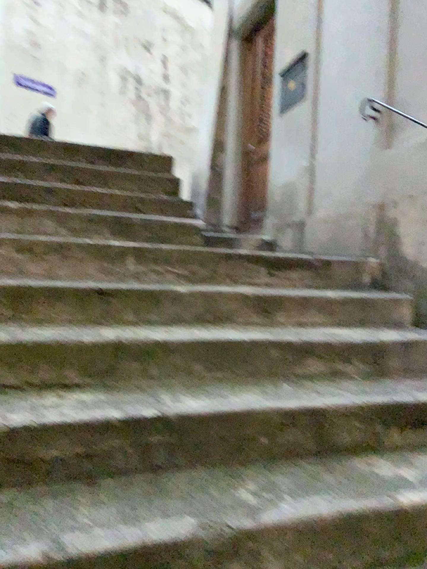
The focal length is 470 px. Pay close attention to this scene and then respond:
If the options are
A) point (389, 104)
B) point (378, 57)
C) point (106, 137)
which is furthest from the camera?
point (106, 137)

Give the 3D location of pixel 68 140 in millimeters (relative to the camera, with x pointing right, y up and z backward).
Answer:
(-1008, 970, -3318)

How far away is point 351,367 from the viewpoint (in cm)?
194

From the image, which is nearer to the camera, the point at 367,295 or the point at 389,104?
the point at 367,295

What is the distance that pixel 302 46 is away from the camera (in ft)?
12.2

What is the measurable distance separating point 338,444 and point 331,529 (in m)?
0.34

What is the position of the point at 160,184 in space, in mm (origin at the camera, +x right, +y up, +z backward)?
(-339, 606, -3053)

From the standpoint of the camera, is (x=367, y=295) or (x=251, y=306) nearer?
(x=251, y=306)

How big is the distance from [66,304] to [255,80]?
3083 mm

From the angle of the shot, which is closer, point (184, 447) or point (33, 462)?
point (33, 462)

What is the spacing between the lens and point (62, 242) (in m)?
2.06

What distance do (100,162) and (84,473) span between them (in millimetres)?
2221

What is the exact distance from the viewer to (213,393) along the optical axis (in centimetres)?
150

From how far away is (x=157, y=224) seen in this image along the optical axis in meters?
2.46

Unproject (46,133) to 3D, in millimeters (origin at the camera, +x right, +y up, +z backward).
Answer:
(-1145, 1000, -3264)

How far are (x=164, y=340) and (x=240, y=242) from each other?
91cm

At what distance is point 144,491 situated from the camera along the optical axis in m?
1.11

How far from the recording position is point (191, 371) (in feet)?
5.52

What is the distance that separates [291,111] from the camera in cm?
362

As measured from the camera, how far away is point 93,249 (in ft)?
6.88

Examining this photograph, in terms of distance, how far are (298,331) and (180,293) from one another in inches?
19.8

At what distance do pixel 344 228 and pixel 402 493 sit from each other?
1776mm

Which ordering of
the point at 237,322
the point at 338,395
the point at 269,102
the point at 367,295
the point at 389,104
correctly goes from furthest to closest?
the point at 269,102, the point at 389,104, the point at 367,295, the point at 237,322, the point at 338,395
